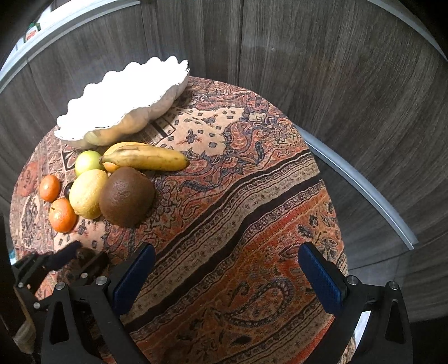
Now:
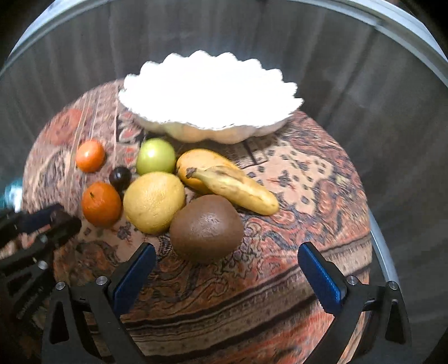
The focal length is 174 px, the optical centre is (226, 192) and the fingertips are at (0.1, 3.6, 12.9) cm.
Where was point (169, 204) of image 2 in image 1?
[95, 188]
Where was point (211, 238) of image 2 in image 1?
[119, 196]
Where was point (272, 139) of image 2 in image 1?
[177, 112]
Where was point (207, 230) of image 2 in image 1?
[115, 191]
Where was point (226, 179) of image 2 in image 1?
[125, 152]
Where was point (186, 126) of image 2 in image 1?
[96, 130]
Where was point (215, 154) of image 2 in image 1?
[125, 141]
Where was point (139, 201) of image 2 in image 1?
[74, 194]
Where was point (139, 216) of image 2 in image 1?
[78, 204]
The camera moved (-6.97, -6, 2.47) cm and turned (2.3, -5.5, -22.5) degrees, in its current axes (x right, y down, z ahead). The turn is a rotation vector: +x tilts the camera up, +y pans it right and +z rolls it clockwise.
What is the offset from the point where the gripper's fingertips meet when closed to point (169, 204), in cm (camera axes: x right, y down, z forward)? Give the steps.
Match in image 1: (95, 188)
Lens distortion: too large to triangulate
Estimated depth ≈ 13.7 cm
Right of the camera = (x - centre x) × depth / focal length = (169 - 226) × 13.7 / 174 = -4.5 cm
Down from the camera = (y - centre y) × depth / focal length = (204 - 192) × 13.7 / 174 = 0.9 cm
From the fingertips = (right, down, depth) - fingertips = (-4.5, 0.9, 13.7) - (0.1, 3.6, 12.9) = (-4.6, -2.7, 0.8) cm
Would the fingertips close on that exact spot? no
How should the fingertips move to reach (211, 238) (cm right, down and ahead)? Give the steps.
Match in image 1: (119, 196)
Lens distortion: too large to triangulate
Estimated depth ≈ 12.7 cm
Right of the camera = (x - centre x) × depth / focal length = (211 - 226) × 12.7 / 174 = -1.1 cm
Down from the camera = (y - centre y) × depth / focal length = (238 - 192) × 12.7 / 174 = 3.4 cm
From the fingertips = (right, down, depth) - fingertips = (-1.1, 3.4, 12.7) - (0.1, 3.6, 12.9) = (-1.2, -0.2, -0.2) cm
Would the fingertips close on that exact spot? yes
